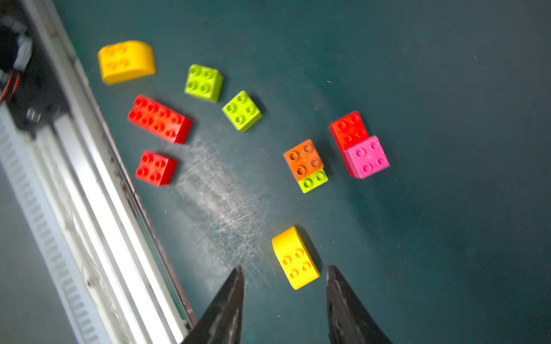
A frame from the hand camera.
Gripper shoves the pink square sideways, camera view: which way does it go, left or right?
right
A pointer held at the orange-brown studded square brick at (303, 159) should indicate the lime green brick at (203, 85). Which way in the image does it aim horizontally, left or right?
left
If this image were spun half a turn, would the gripper appear left of the lime green brick at (203, 85)?
yes
Which side of the gripper, from the camera's view, would a correct description put the pink square on, left or right?
right
If paint floods the photo upward from the bottom, does the lime green brick at (203, 85) stay clear of it longer than the orange-brown studded square brick at (303, 159)?
yes
